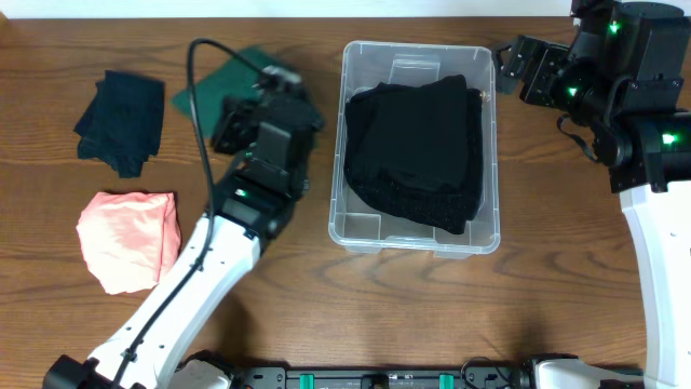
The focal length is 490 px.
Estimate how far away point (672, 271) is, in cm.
39.8
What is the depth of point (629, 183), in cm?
42.7
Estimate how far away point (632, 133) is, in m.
0.420
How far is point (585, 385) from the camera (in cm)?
54.8
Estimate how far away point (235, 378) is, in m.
0.700
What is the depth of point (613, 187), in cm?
45.4
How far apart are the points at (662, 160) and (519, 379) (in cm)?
41.9
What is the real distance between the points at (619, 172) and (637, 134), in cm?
4.3
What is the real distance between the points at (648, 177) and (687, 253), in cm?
6.7
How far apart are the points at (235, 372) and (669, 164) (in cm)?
58.1
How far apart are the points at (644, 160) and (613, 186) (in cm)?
5.0
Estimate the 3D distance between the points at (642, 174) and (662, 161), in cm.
1.9
